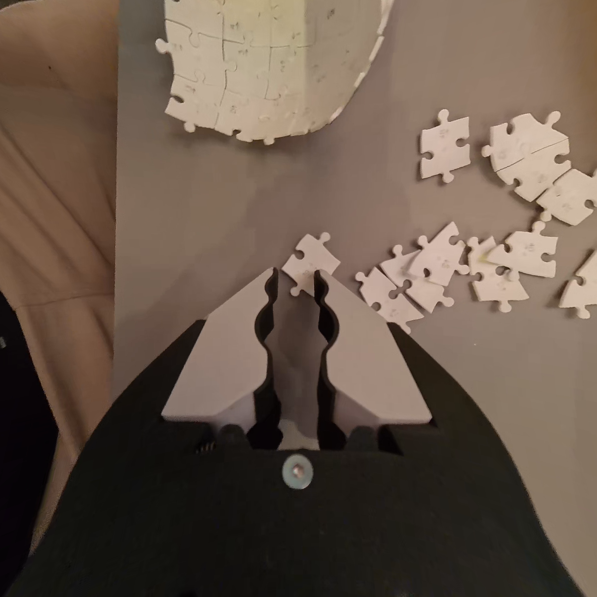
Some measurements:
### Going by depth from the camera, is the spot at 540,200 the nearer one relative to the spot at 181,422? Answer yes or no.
No

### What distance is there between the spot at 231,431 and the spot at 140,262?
147 millimetres

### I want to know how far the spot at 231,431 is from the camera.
59 millimetres

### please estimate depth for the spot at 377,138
153 millimetres

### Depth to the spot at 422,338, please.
153 millimetres

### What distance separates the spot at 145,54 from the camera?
161 millimetres

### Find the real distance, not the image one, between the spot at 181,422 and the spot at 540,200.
199 millimetres

